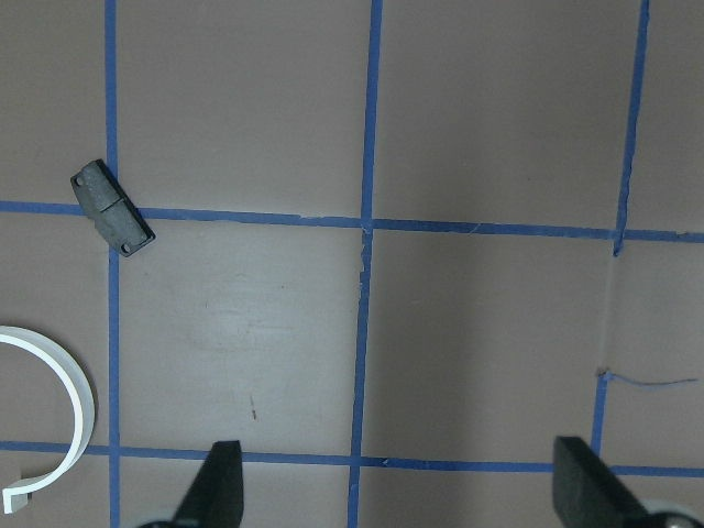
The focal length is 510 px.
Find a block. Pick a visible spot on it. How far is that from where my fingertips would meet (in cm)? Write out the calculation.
Where the fingertips would meet: at (394, 449), depth ≈ 16.0 cm
Block: at (111, 207), depth ≈ 47.1 cm
Ahead = object depth - fingertip depth = 47.1 - 16.0 = 31.1 cm
Right of the fingertips ≈ -23.7 cm
Down from the fingertips ≈ -11.2 cm
Total distance = sqrt(ahead^2 + right^2 + down^2) = sqrt(31.1^2 + (-23.7)^2 + (-11.2)^2) = 40.7 cm
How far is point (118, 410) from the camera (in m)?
0.507
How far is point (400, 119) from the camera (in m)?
0.473
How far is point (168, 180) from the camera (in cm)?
47.9
